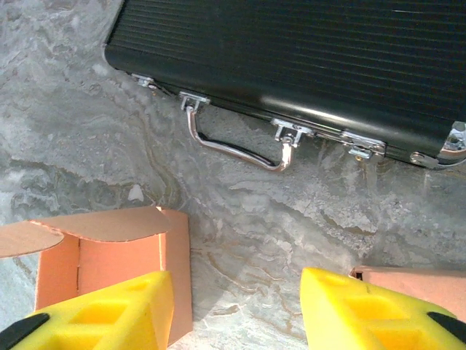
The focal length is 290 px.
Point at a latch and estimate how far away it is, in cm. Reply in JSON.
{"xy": [362, 147], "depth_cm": 18.0}
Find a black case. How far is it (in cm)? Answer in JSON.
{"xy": [373, 69], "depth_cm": 15.8}
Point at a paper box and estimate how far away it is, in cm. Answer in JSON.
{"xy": [92, 251], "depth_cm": 30.8}
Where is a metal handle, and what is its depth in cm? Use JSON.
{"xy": [220, 146], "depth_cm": 25.3}
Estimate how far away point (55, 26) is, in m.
0.424
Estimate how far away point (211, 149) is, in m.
0.264
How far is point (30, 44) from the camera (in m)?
0.445
